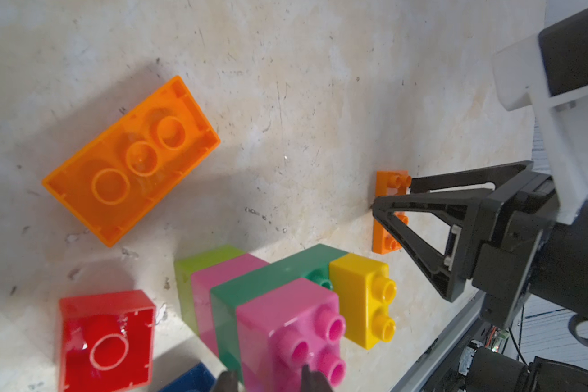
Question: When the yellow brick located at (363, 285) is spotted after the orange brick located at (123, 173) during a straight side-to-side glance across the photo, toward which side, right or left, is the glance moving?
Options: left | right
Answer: right

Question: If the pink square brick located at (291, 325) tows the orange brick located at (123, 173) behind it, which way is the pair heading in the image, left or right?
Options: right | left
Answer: right

